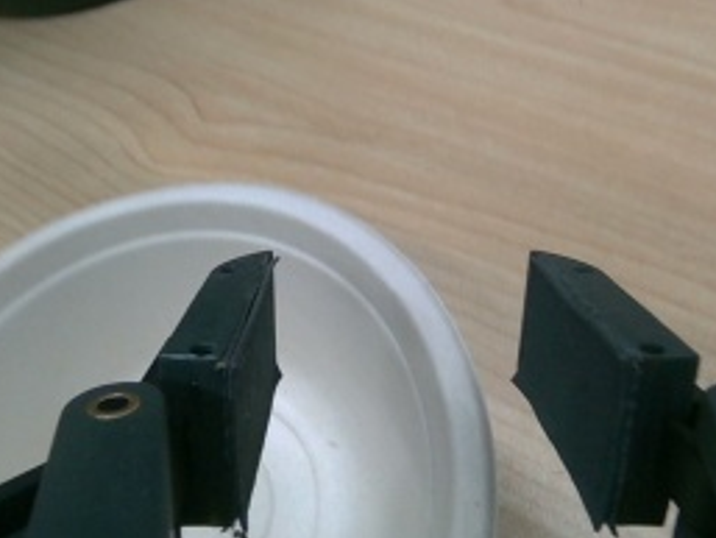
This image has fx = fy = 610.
**Question:** Estimate depth: the bowl located at (40, 344). Use cm.
**Answer:** About 14.6 centimeters

